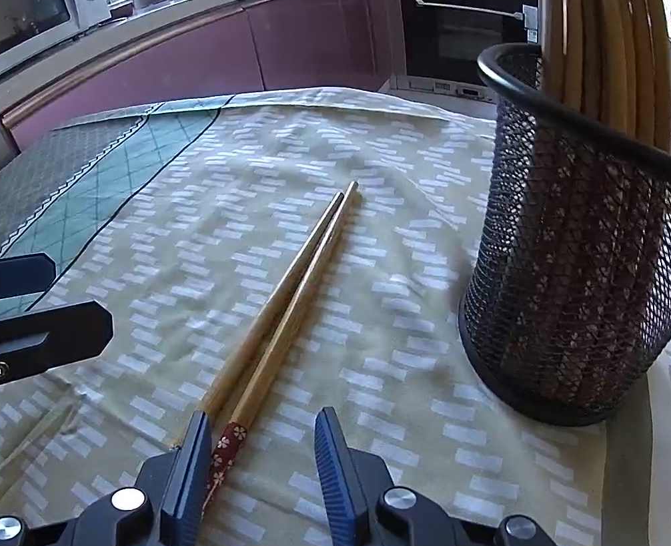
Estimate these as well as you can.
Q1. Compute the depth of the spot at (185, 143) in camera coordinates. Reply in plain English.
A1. I'd say 29.1 cm.

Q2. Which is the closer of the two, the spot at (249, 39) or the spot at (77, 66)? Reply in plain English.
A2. It's the spot at (77, 66).

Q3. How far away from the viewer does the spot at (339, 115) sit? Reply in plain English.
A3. Estimated at 28.4 cm.

